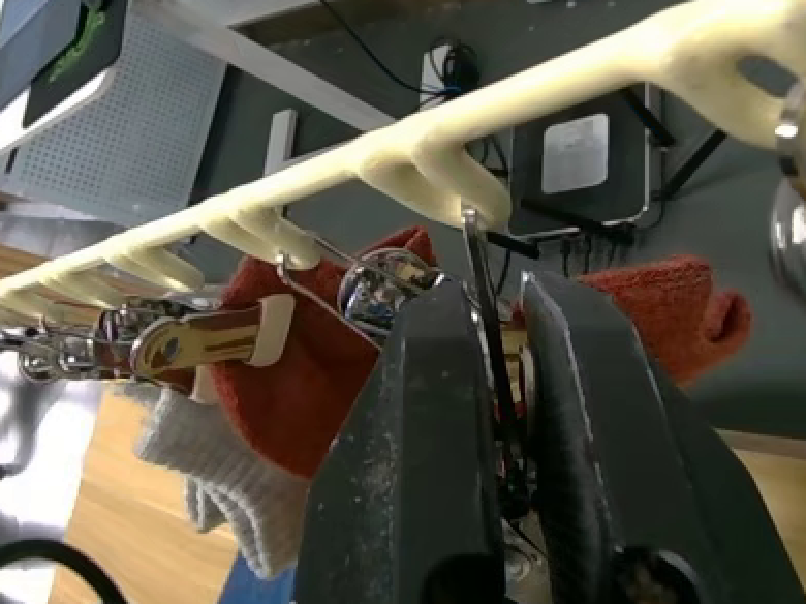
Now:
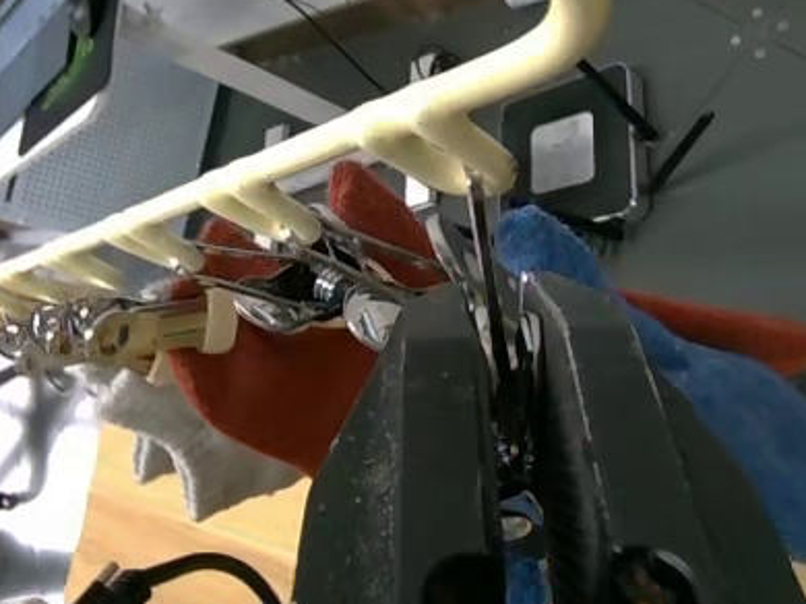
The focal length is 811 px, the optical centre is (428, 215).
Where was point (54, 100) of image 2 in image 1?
[61, 73]
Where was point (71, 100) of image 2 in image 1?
[78, 74]
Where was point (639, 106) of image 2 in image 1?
[656, 111]
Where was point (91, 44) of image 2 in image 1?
[102, 18]
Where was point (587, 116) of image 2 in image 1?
[603, 118]
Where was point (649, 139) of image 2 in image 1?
[665, 144]
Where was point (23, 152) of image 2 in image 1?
[27, 124]
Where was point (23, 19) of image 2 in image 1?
out of view
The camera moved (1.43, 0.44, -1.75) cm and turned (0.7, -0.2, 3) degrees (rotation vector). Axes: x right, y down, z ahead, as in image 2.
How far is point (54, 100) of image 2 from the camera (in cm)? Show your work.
Match in image 1: (61, 73)
Lens distortion: small
Corrected for the turn = (61, 73) rotated by (-0.7, 0.2, -3) degrees = (58, 103)
Disparity in x = 58 − 54 = 4 px, too small to triangulate
Depth by eye ≈ 105.7 cm
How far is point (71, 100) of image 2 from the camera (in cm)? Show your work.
Match in image 1: (78, 74)
Lens distortion: small
Corrected for the turn = (78, 74) rotated by (-0.7, 0.2, -3) degrees = (75, 103)
Disparity in x = 75 − 71 = 4 px, too small to triangulate
Depth by eye ≈ 101.6 cm
